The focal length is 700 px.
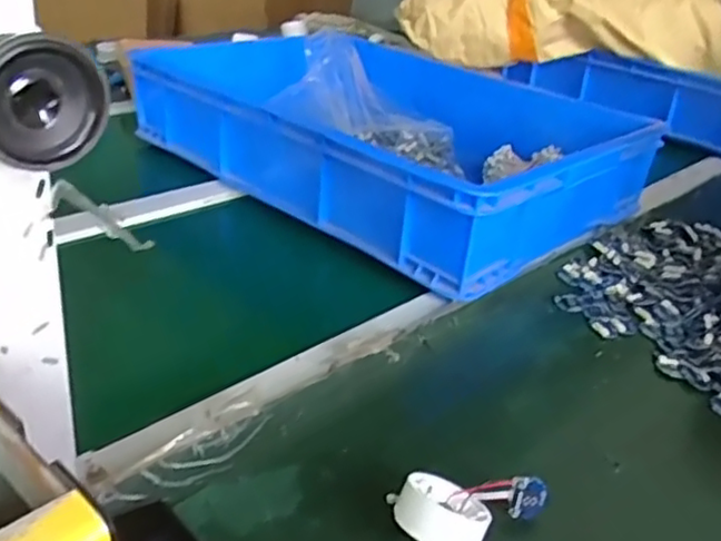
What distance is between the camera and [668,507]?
494 mm

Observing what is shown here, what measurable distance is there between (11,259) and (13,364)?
0.188 ft

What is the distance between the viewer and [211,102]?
2.806 feet

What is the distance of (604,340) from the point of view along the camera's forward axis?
2.171ft

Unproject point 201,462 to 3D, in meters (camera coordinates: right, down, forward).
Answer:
(-0.103, 0.125, 0.459)

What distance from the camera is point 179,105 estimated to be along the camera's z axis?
35.55 inches

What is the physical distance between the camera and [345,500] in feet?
1.495

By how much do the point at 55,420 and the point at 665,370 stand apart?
50.5 cm

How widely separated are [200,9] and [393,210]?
6.701 feet

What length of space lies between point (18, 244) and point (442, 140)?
687mm

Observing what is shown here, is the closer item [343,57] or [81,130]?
[81,130]

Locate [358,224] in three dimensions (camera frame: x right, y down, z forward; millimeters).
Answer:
(-2, -49, 742)

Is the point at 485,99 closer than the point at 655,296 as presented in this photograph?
No

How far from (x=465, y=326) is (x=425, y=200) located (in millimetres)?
122

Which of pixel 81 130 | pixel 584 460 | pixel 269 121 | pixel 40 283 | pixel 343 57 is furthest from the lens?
pixel 343 57

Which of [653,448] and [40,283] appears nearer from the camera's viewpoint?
[40,283]

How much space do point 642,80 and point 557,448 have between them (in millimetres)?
910

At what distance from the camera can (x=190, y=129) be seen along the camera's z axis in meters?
0.902

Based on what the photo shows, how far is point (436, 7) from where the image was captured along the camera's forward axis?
1245mm

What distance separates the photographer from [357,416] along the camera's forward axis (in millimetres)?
524

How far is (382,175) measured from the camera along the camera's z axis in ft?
2.262

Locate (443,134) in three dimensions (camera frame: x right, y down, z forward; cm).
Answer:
(11.1, -18.2, 94.2)

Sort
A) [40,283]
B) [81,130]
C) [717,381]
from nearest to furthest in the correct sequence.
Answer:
[81,130], [40,283], [717,381]
